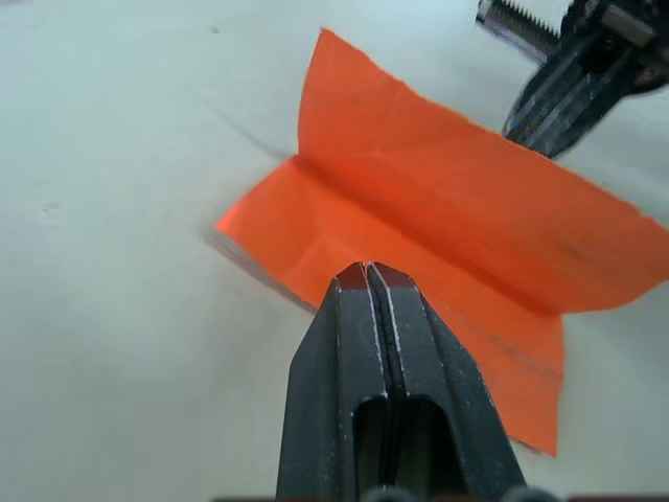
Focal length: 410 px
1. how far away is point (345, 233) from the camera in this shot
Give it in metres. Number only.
0.159
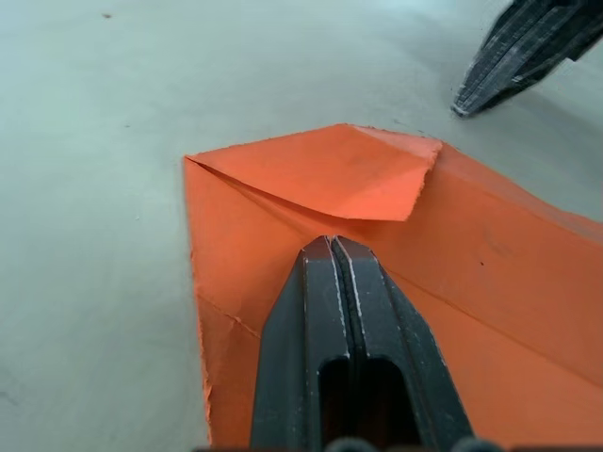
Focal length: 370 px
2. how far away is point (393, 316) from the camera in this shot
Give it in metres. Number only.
0.064
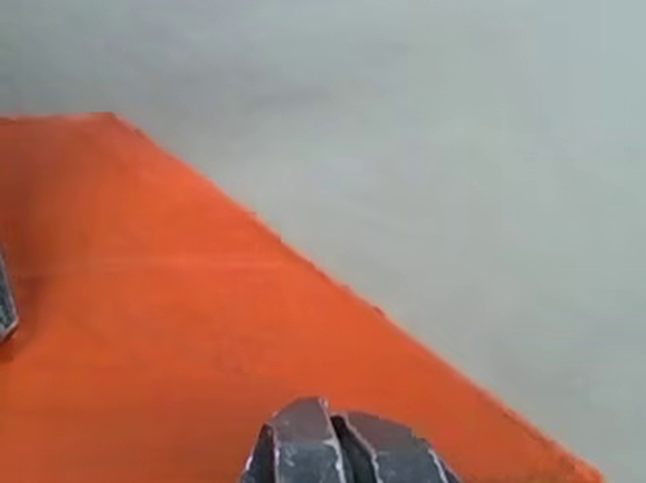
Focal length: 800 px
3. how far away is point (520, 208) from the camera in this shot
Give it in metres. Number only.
0.140
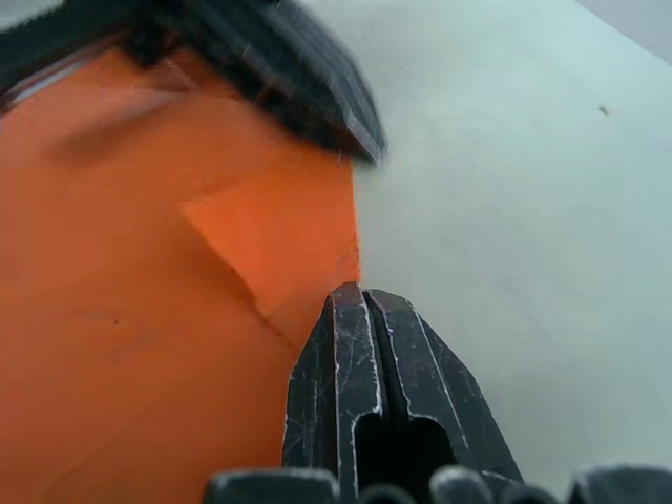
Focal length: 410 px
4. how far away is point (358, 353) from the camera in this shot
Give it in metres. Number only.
0.067
